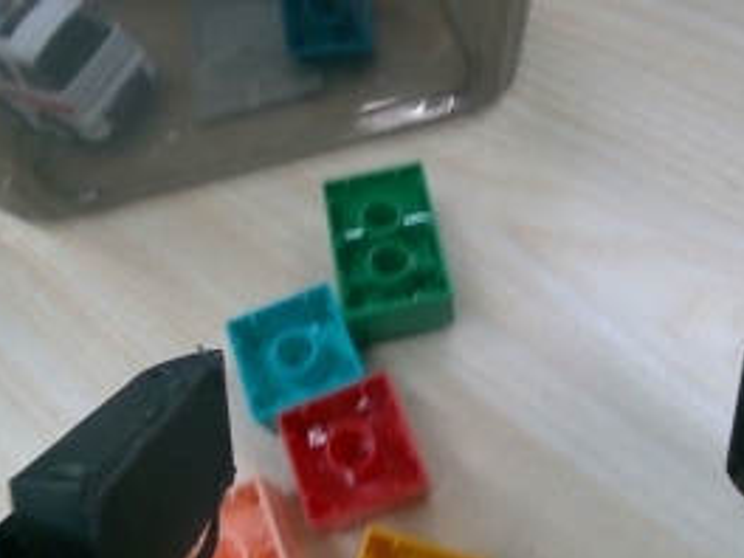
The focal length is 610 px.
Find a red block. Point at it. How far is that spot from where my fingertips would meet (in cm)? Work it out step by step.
Where the fingertips would meet: pixel (475, 373), depth ~ 11.2 cm
Red block: pixel (348, 432), depth ~ 16.1 cm
Forward = object depth - fingertip depth = 16.1 - 11.2 = 4.9 cm
Right of the fingertips ~ -3.0 cm
Down from the fingertips ~ 1.8 cm
Distance = sqrt(forward**2 + right**2 + down**2) = sqrt(4.9**2 + (-3.0)**2 + 1.8**2) = 6.0 cm
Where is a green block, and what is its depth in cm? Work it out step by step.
Location: (390, 255)
Opposite edges: (369, 172), (405, 334)
Apparent size = sqrt((405 - 369)**2 + (334 - 172)**2) = 166 px
Physical size ~ 5.2 cm
Depth = focal length * physical size / apparent size = 610 * 5.2 / 166 = 19.1 cm
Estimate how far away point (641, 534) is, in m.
0.164
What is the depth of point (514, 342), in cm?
18.9
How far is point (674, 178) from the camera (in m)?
0.208
